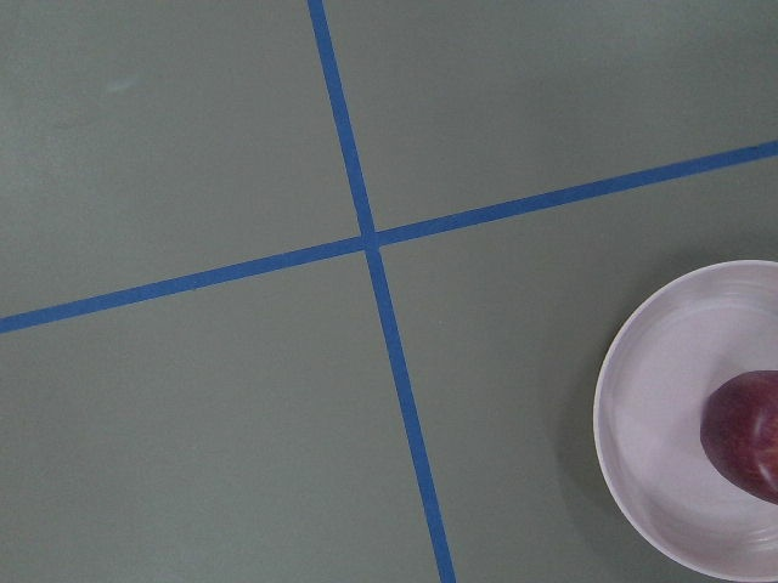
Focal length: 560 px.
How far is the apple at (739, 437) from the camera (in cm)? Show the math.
True size ≈ 6.4 cm
Edges: (739, 375), (739, 486)
Apparent size = 486 − 375 = 111 px
Depth = focal length × true size ÷ apparent size = 560 × 6.4 ÷ 111 = 32.3 cm
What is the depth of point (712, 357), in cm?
37.1
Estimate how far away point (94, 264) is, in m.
0.38
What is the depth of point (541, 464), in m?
0.38
